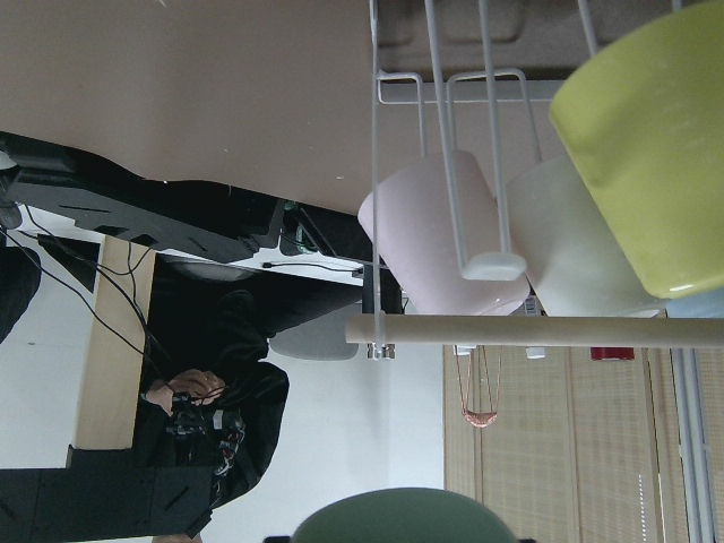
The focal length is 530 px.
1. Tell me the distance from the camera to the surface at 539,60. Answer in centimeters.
31.6
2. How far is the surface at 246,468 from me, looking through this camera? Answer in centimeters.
144.5
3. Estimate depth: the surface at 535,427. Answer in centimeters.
176.9
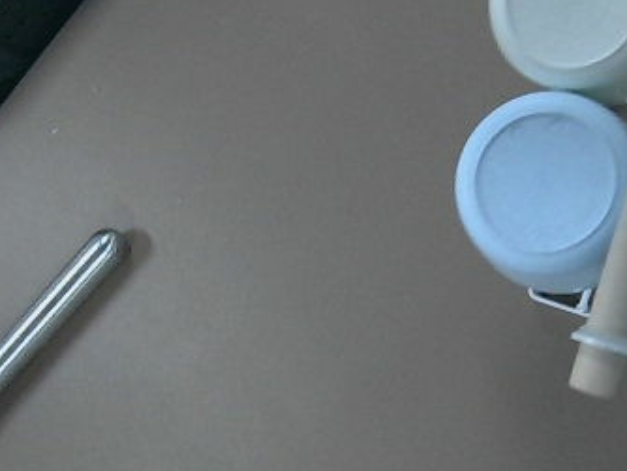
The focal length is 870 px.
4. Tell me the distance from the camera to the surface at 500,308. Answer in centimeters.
43.7
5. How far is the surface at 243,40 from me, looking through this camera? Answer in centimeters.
52.9
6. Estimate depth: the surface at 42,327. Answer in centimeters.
57.0
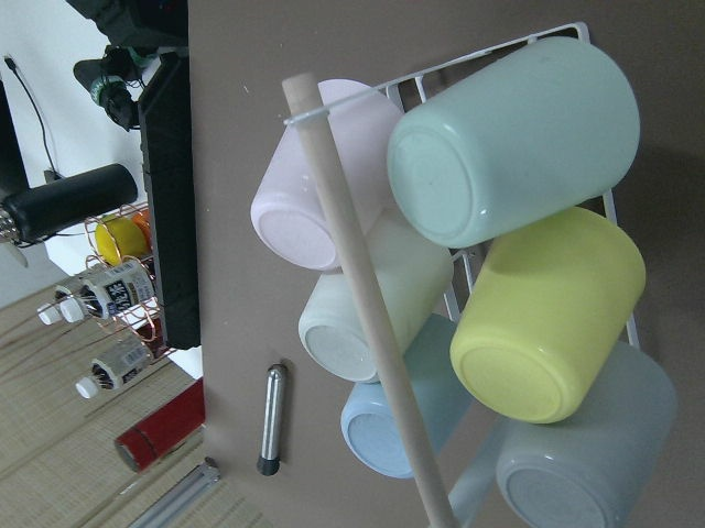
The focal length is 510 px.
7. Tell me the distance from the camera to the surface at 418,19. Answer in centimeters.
32.4
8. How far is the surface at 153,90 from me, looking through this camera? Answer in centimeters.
50.0
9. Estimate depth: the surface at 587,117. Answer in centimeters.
19.1
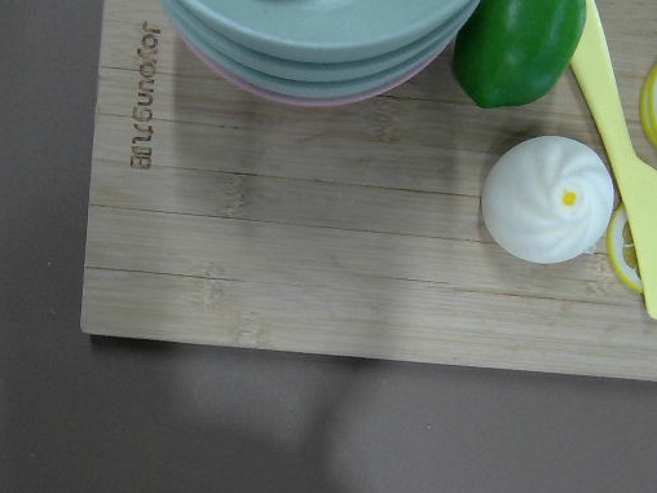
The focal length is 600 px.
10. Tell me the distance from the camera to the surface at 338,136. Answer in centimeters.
29.5
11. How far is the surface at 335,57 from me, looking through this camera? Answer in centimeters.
18.8
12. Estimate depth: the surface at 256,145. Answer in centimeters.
29.2
